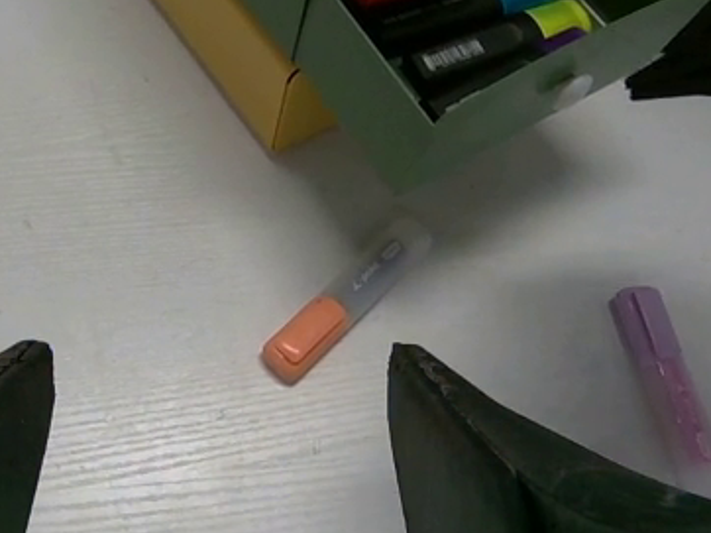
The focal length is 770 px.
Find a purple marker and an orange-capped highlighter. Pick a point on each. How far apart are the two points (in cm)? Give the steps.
Purple marker: pixel (641, 315), depth ≈ 41.4 cm
Orange-capped highlighter: pixel (291, 353), depth ≈ 38.0 cm
Difference in the image plane ≈ 19.2 cm
Depth difference = 41.4 - 38.0 = 3.4 cm
Distance = sqrt(difference in the image plane^2 + depth difference^2) = sqrt(19.2^2 + 3.4^2) = 19.5 cm
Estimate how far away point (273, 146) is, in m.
0.441
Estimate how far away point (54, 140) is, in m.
0.440
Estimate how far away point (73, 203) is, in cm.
42.3
